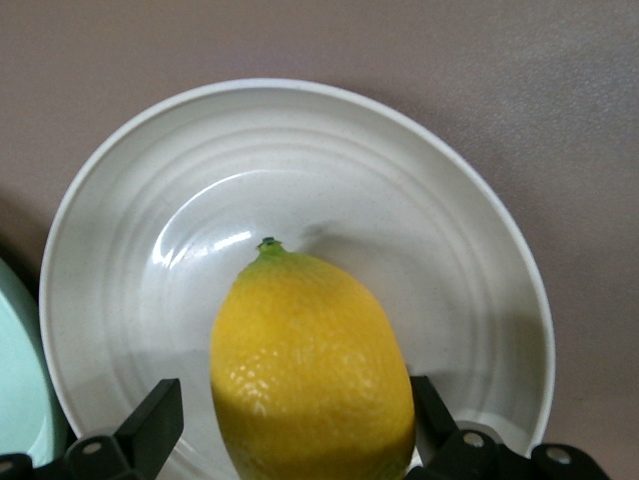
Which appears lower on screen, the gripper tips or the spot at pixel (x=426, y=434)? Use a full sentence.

The spot at pixel (x=426, y=434) is lower in the camera image.

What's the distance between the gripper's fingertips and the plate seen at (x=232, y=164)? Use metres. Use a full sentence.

The plate seen at (x=232, y=164) lies roughly 0.094 m from the fingertips.

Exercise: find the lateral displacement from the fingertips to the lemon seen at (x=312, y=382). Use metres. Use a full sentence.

The left/right displacement of the lemon seen at (x=312, y=382) relative to the tool tip is 0.008 m right.

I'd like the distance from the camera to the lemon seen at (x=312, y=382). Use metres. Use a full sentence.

From the viewpoint of this photo, the lemon seen at (x=312, y=382) is 0.100 m away.

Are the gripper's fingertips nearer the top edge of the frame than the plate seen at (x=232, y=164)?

No.

